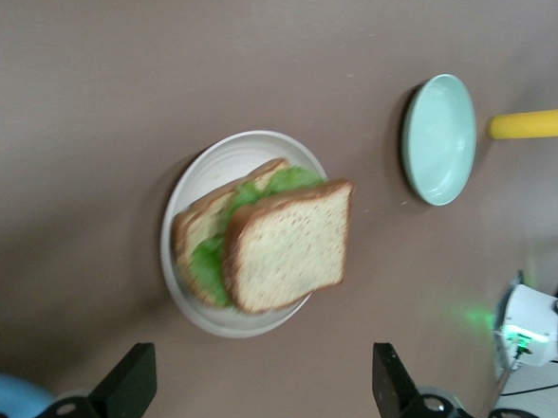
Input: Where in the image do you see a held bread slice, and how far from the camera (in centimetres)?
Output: I'd need a view that shows the held bread slice, and this one doesn't.
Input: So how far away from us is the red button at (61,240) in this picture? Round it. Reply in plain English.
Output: This image doesn't seem to have a red button in it.
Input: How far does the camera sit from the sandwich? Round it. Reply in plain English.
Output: The sandwich sits about 33 centimeters away.
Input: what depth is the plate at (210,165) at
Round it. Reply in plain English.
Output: Approximately 34 centimeters.
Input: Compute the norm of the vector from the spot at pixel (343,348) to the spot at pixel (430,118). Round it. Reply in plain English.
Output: I get 37 centimeters.
